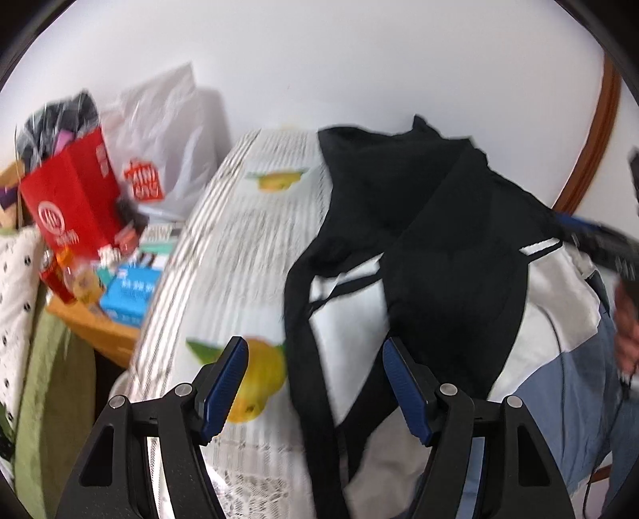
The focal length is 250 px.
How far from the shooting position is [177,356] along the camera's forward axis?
0.154 meters

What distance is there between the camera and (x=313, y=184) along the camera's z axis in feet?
0.989

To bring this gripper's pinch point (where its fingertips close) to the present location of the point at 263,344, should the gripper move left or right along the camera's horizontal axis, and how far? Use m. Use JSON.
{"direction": "left", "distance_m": 0.038}

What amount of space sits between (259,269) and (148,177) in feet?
1.188

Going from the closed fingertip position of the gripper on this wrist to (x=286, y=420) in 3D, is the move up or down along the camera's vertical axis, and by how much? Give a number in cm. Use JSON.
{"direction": "down", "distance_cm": 5.8}

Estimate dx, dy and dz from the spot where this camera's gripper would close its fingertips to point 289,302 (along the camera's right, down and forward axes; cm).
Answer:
(-2.0, -1.6, 4.7)

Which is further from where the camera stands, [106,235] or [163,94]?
[106,235]

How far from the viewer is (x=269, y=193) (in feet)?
0.920

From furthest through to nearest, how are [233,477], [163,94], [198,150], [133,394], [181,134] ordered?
1. [198,150]
2. [181,134]
3. [163,94]
4. [133,394]
5. [233,477]

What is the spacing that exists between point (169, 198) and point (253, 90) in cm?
27.0

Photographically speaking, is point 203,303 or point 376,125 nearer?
point 203,303

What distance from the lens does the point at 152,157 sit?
33.5 cm

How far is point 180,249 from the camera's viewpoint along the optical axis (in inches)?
8.61

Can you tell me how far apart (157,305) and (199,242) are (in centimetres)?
7.8

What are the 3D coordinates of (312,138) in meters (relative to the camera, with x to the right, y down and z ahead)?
(-0.008, -0.256, 0.408)

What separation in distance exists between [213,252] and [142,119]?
1.045 feet

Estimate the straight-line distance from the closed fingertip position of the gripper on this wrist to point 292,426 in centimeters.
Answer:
6.4

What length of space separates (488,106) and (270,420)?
0.671 m

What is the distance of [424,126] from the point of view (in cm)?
40.1

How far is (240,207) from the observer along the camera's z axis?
261 millimetres

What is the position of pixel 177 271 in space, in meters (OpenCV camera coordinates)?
(-0.129, -0.004, 0.202)

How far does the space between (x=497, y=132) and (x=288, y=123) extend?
0.496 m

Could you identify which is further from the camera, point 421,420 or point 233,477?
point 233,477

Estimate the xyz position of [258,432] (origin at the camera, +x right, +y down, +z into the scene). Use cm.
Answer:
(-3.7, 10.0, 13.0)

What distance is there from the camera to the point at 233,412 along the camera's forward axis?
137mm

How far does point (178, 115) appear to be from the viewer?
1.038 feet

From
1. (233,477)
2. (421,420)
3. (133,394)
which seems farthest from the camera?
(133,394)
